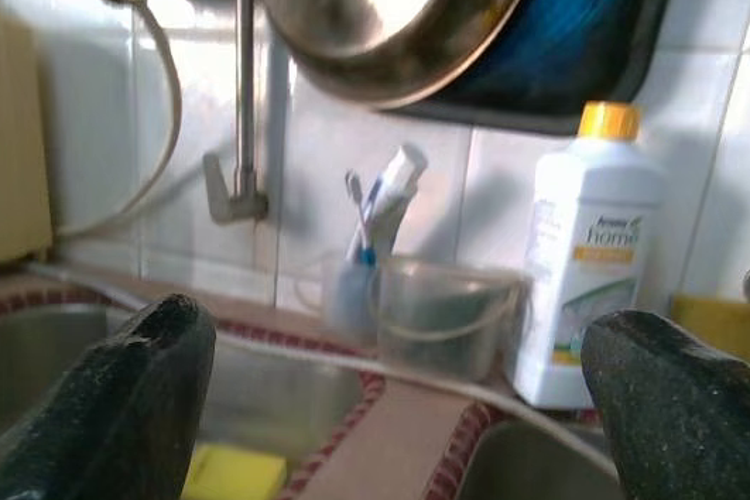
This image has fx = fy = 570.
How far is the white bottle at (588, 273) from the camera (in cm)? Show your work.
Physical size ≈ 22.7 cm
Edges: (572, 408), (609, 104)
Size in pixels = √((609 − 572)² + (408 − 104)²) = 306 px
Depth = focal length × physical size ÷ size in pixels = 570 × 22.7 ÷ 306 = 42.3 cm
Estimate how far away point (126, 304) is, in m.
0.609
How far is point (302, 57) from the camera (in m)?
0.500
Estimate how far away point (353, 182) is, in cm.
45.8
